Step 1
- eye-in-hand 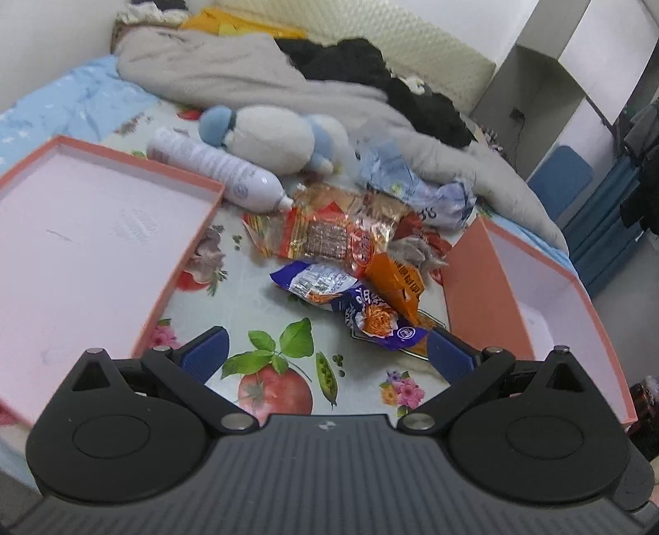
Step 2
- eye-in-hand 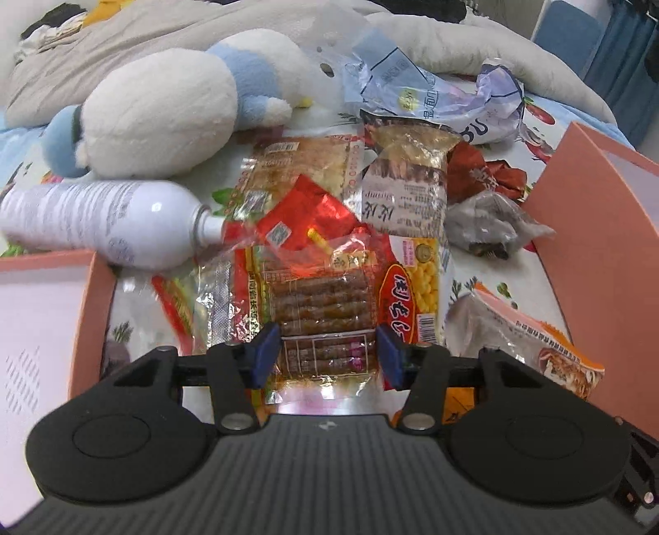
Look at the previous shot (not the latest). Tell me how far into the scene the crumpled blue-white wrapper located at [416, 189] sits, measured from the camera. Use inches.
24 inches
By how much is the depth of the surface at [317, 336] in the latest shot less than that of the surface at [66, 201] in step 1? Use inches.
5 inches
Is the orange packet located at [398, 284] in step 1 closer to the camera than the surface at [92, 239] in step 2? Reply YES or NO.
NO
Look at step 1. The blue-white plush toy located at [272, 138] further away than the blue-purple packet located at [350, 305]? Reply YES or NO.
YES
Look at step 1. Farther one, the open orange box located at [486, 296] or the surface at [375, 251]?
The surface at [375, 251]
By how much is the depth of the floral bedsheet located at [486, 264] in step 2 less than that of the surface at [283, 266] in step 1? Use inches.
6 inches
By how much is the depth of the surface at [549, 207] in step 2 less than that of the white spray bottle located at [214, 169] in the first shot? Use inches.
6 inches
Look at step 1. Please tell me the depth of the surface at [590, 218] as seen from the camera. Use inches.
71 inches
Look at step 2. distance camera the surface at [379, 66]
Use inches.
12 inches
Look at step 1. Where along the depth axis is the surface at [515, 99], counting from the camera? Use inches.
69 inches
